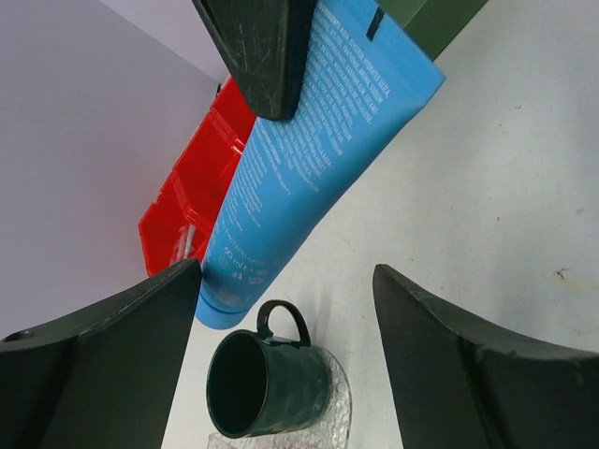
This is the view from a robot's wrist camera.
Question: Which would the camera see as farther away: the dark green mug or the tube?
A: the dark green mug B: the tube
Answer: A

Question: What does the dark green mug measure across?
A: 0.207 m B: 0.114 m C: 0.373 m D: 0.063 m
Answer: B

